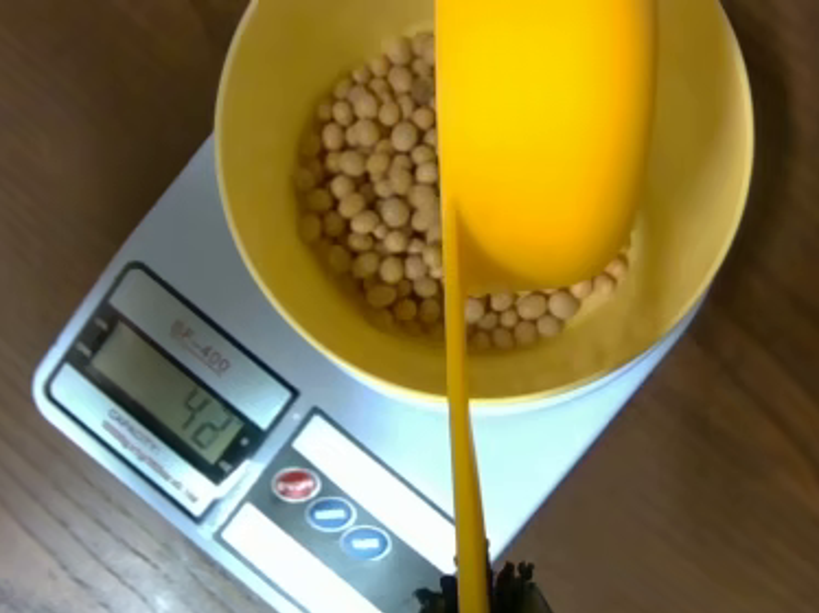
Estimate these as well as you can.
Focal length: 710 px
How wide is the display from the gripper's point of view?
1.8 centimetres

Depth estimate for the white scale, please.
22.2 centimetres

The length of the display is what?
5.0 centimetres

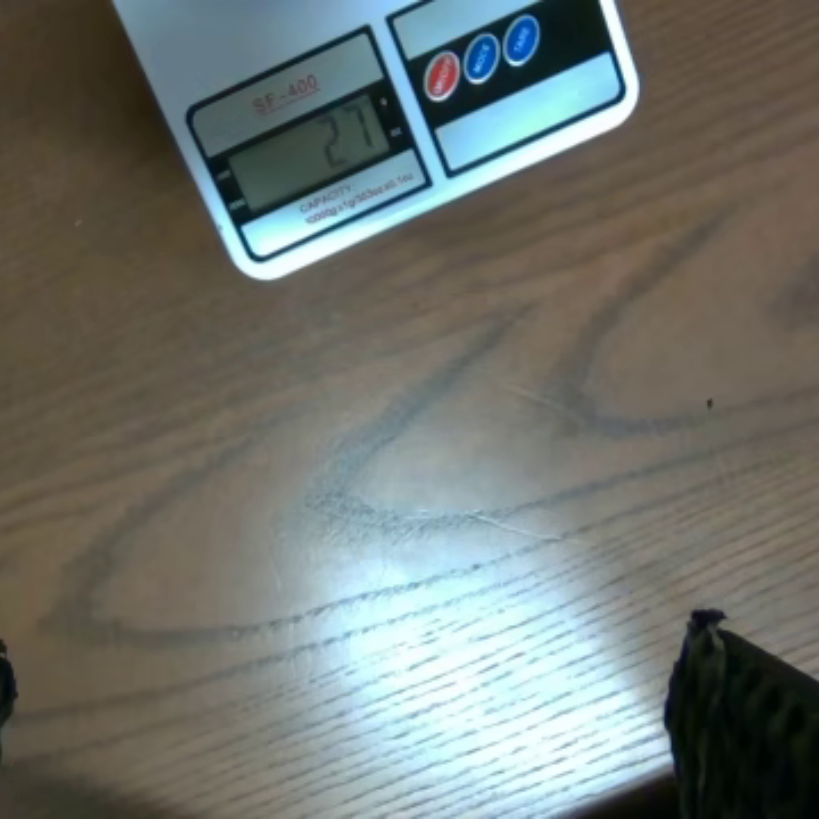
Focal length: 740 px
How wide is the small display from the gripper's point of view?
2.1 centimetres

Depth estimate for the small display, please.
24.7 centimetres

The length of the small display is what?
5.1 centimetres

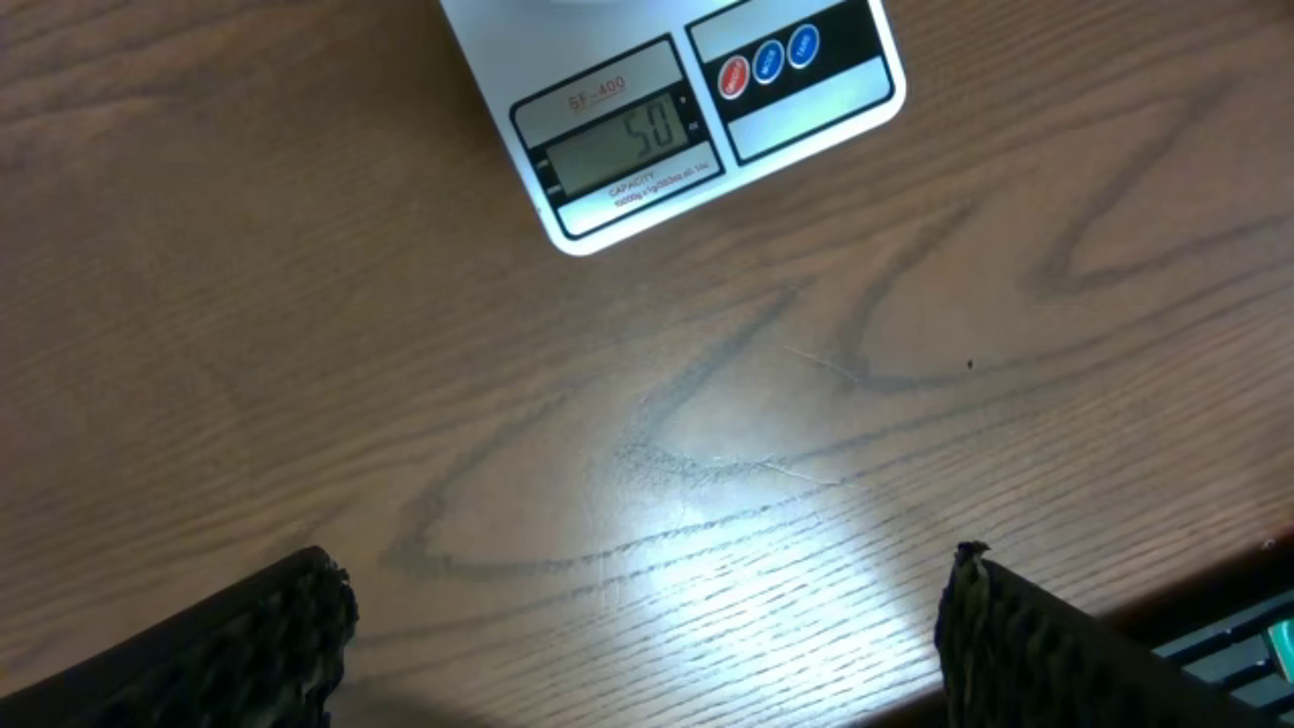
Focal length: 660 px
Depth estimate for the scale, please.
24.9 centimetres

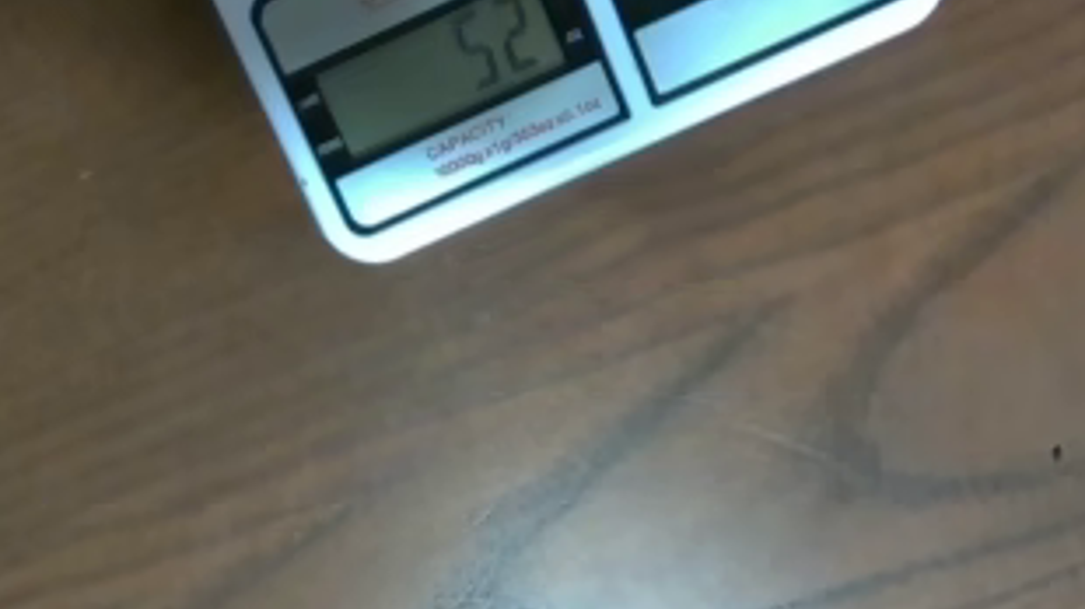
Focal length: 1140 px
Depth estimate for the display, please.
24.9 centimetres

